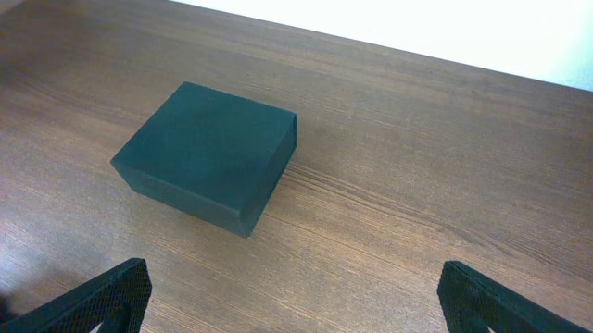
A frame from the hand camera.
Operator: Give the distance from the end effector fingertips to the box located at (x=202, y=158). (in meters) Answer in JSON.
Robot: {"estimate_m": 0.341}
